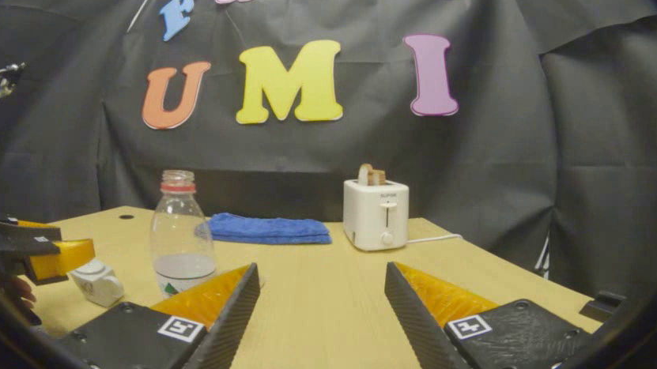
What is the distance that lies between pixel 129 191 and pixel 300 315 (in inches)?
41.27

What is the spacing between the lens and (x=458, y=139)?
724 mm

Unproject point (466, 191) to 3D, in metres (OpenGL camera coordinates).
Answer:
(0.451, -0.039, -0.746)

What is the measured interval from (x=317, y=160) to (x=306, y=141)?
0.077m

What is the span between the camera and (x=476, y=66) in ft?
2.208

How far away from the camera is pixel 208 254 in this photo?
214 mm

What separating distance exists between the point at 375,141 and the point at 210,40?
0.848 meters

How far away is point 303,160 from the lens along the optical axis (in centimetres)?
79.0

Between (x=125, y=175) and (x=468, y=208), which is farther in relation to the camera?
(x=125, y=175)

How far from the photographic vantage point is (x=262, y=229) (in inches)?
27.44

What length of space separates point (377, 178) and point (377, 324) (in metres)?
0.426

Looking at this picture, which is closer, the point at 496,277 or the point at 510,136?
the point at 496,277

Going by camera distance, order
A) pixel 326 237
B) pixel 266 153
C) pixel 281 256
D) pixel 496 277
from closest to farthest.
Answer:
pixel 496 277 → pixel 281 256 → pixel 326 237 → pixel 266 153

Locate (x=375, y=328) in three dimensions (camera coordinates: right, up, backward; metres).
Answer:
(0.063, -0.220, -0.283)

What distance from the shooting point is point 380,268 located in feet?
1.605

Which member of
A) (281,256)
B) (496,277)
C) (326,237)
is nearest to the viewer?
(496,277)

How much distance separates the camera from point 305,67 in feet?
2.537

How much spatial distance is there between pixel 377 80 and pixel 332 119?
0.209m

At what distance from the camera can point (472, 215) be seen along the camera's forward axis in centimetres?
75.2

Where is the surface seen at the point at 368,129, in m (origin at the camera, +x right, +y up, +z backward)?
(0.125, 0.191, -0.754)

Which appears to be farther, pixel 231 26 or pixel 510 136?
pixel 231 26

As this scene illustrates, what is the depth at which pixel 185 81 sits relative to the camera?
837 millimetres

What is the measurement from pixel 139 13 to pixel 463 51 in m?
1.848
